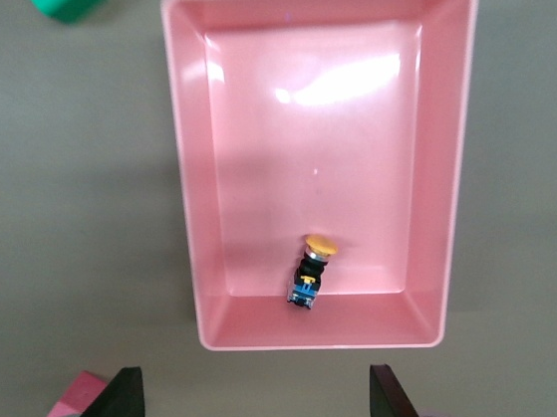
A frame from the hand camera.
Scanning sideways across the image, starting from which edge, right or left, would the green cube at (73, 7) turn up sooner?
Left
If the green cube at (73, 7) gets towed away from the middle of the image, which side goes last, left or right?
Right
